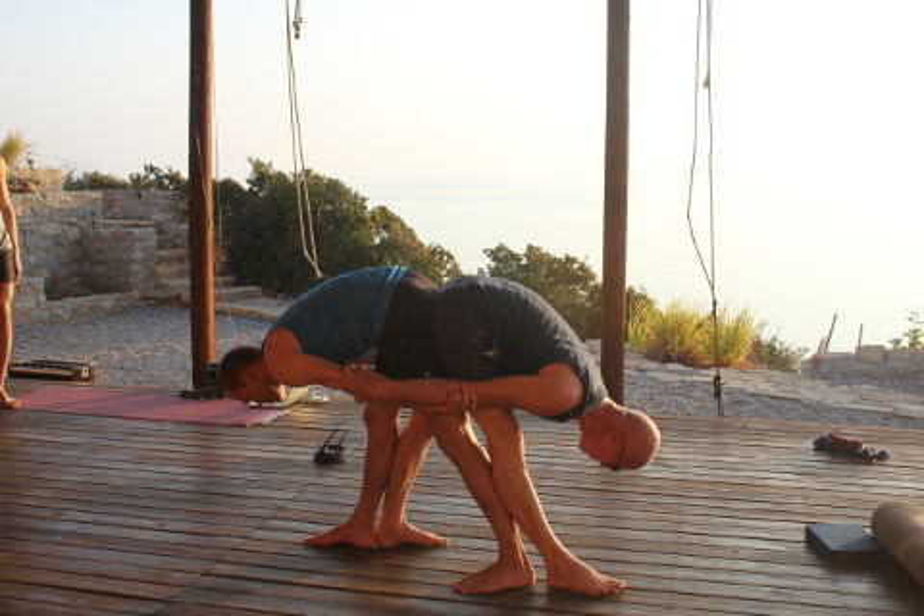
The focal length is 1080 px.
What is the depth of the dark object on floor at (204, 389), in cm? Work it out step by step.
Endpoints: (178, 393), (222, 393)
Actual size ≈ 20.4 cm
Apparent size = 222 - 178 = 44 px
Distance = focal length * actual size / apparent size = 1080 * 20.4 / 44 = 500.7 cm
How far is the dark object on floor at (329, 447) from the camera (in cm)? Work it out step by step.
Endpoints: (334, 428), (334, 465)
Actual size ≈ 12.8 cm
Apparent size = 465 - 428 = 37 px
Distance = focal length * actual size / apparent size = 1080 * 12.8 / 37 = 373.6 cm
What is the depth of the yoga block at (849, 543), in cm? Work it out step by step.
Endpoints: (805, 541), (877, 542)
Actual size ≈ 19.0 cm
Apparent size = sqrt((877 - 805)^2 + (542 - 541)^2) = 72 px
Distance = focal length * actual size / apparent size = 1080 * 19.0 / 72 = 285.0 cm
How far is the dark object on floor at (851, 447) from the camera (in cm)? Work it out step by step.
Endpoints: (814, 439), (886, 460)
Actual size ≈ 27.5 cm
Apparent size = sqrt((886 - 814)^2 + (460 - 439)^2) = 75 px
Distance = focal length * actual size / apparent size = 1080 * 27.5 / 75 = 396.0 cm
